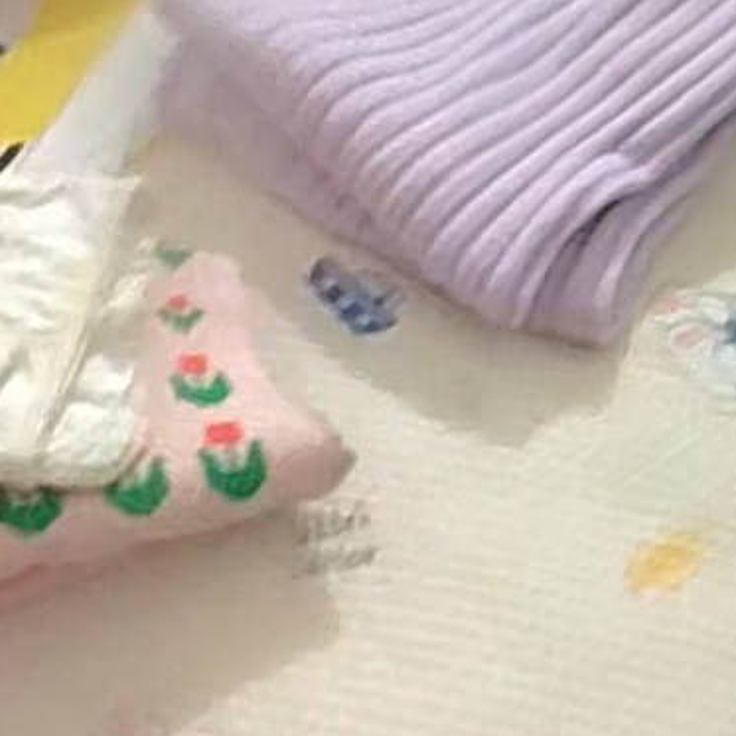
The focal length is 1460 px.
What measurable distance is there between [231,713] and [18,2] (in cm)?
42.7

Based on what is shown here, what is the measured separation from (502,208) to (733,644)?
208 millimetres

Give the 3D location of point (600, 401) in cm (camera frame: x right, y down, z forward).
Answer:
(10.4, 1.5, 65.4)

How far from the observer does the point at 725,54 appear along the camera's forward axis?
2.255 ft

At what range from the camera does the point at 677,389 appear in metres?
0.661

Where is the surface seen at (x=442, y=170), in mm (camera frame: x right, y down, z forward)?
(33, -88, 648)

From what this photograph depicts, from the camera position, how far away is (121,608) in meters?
0.599

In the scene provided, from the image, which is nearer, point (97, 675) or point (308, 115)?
point (97, 675)

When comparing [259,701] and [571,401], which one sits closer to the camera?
[259,701]

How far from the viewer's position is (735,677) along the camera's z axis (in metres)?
0.590

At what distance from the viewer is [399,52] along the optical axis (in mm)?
674

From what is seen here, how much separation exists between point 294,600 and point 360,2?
28.7 cm

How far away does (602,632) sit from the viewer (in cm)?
59.4

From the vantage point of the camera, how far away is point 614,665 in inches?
23.14

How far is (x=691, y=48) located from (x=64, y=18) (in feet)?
1.108

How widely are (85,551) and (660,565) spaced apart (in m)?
0.236

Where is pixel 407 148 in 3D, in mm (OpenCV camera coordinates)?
(18, -98, 650)

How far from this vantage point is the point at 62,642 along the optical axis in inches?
23.36

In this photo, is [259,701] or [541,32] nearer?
[259,701]

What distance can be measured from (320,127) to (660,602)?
0.836ft

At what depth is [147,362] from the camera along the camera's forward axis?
0.598 meters
